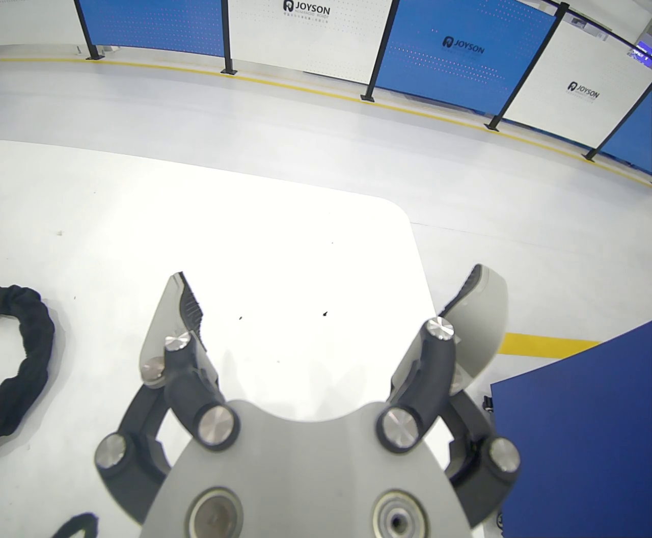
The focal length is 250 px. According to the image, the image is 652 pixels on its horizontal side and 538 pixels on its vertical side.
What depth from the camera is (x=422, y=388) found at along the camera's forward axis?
0.222 ft

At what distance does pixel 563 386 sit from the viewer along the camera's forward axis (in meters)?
0.638

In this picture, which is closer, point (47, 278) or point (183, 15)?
point (47, 278)

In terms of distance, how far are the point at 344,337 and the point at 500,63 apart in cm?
316.9

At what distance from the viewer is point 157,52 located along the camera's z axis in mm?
2320

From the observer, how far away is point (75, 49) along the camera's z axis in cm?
229.1

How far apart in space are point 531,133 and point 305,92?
8.766 feet

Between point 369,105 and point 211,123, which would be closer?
point 211,123

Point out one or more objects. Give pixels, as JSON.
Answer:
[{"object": "chain", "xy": [29, 351]}]

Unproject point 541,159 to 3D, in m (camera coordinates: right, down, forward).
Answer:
(2.414, -1.073, 2.323)

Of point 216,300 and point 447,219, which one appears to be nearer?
point 216,300

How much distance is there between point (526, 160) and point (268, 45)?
273.0 centimetres

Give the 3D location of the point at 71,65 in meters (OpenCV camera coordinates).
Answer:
(-2.362, -1.953, 2.177)

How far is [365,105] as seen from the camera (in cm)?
235.8

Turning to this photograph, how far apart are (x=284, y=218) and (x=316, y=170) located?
1.325 m

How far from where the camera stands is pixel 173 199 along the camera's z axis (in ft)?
1.162

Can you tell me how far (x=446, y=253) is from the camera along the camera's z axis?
1307 millimetres

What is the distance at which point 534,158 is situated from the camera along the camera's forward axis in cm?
228.9
